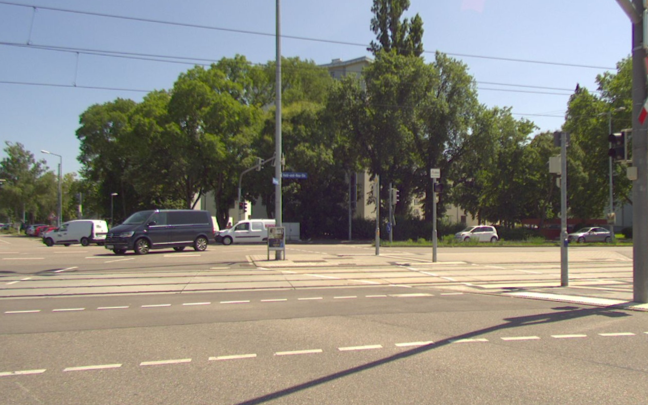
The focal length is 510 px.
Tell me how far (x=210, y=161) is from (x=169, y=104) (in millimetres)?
7693

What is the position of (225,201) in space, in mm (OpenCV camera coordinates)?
(-9965, -94, 53090)

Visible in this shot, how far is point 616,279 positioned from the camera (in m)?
13.5

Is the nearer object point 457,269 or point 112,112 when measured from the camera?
point 457,269

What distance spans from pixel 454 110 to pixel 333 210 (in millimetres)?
13046

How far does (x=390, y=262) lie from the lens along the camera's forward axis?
65.2 feet

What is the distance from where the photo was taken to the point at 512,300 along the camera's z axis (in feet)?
31.1

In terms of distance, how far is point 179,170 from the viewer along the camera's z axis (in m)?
58.2

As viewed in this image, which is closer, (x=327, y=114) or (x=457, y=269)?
(x=457, y=269)

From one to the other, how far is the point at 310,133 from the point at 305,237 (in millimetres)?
8692

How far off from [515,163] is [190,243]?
33171 mm

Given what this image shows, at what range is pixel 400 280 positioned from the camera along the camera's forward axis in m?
13.5

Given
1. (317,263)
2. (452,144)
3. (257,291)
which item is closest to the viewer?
(257,291)

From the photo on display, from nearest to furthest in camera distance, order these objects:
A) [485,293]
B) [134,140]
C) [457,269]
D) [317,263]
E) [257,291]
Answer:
[485,293] → [257,291] → [457,269] → [317,263] → [134,140]

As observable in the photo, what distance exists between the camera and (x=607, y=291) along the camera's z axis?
1059cm

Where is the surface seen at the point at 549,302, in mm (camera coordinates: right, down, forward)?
(4170, 1800, 9098)

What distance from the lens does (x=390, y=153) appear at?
39.8m

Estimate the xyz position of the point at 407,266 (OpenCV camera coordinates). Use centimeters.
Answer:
(305, 227, 1842)

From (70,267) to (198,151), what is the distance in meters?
35.1

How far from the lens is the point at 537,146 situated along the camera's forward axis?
47609 millimetres

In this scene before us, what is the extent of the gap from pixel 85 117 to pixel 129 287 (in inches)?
2971

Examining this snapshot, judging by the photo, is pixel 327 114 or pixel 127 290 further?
pixel 327 114

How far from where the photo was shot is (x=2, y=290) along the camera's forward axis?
12.6 meters
